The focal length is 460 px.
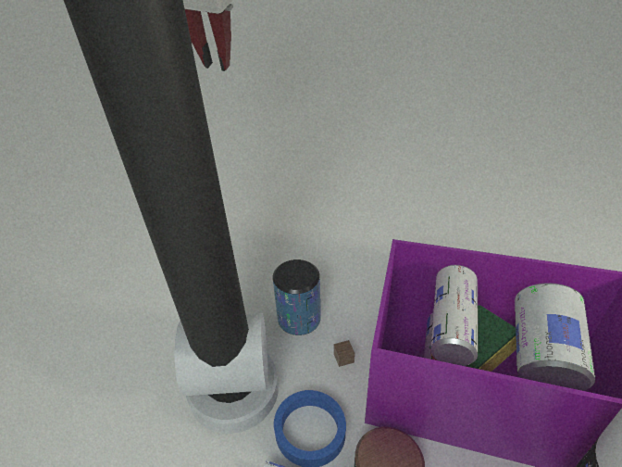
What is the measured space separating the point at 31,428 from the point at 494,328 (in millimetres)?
666

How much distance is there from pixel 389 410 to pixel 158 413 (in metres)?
0.331

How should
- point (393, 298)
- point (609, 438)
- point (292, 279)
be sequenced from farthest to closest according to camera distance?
point (393, 298)
point (292, 279)
point (609, 438)

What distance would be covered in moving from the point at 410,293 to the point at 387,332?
0.078 metres

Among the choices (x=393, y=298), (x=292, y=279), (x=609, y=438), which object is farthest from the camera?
(x=393, y=298)

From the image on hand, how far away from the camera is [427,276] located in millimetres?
712

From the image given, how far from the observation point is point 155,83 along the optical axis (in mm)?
324

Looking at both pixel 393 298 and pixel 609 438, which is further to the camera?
pixel 393 298

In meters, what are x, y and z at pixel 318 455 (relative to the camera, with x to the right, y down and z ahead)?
(0.009, 0.284, 0.598)

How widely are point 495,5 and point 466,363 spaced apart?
197.1 cm

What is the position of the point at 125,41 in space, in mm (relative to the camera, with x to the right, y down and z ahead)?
(-123, -127, 299)

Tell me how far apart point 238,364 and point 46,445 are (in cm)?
31.7

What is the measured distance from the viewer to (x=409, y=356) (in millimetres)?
538

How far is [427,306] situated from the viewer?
75.4 cm

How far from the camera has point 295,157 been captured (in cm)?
118.9

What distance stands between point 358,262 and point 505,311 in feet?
0.898

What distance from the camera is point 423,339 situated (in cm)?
75.6

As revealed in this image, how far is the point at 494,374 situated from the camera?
51.9cm

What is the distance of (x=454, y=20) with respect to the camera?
1939 mm

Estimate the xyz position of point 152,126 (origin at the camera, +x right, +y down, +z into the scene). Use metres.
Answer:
(-0.120, -0.081, 0.343)

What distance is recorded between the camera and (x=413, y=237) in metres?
0.945
